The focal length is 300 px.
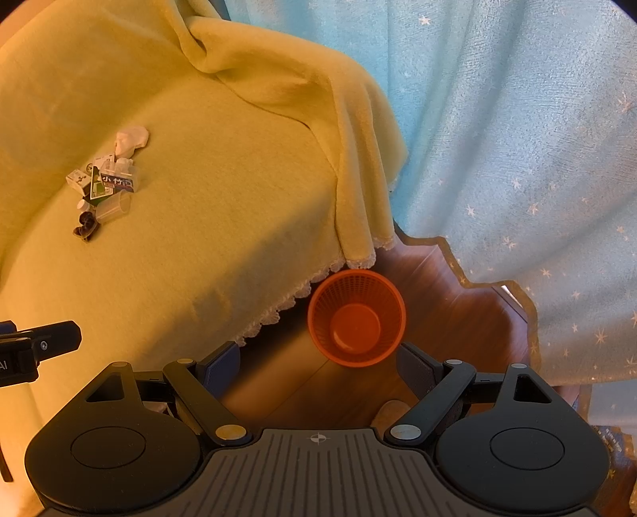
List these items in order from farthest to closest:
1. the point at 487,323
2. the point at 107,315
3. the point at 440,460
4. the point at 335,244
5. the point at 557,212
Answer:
the point at 487,323, the point at 335,244, the point at 107,315, the point at 557,212, the point at 440,460

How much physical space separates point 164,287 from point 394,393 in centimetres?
62.7

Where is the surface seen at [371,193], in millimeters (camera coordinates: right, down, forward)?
(101, -162, 511)

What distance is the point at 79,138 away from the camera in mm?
494

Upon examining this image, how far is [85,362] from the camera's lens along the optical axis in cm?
41.0

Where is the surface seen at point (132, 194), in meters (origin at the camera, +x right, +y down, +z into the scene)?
(-0.379, -0.187, 0.519)

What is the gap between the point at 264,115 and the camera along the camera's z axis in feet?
1.801

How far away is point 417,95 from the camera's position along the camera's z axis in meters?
0.454

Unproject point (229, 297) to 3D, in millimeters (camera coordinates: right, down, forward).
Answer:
(-134, 21, 457)

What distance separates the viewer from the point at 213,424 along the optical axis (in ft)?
0.193

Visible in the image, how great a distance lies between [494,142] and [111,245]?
705 mm

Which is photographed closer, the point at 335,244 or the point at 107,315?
the point at 107,315

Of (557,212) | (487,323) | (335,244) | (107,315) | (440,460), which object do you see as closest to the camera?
(440,460)

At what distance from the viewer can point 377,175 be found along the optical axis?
480mm

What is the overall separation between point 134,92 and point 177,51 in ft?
0.478

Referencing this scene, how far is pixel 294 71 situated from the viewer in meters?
0.383

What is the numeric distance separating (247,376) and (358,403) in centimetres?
30.8

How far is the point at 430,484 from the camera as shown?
0.133 feet

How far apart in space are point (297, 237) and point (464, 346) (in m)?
0.583

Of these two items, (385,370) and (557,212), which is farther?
(385,370)

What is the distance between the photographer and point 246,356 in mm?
780

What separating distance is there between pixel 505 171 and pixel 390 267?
1.579ft

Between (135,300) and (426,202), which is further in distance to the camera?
(426,202)
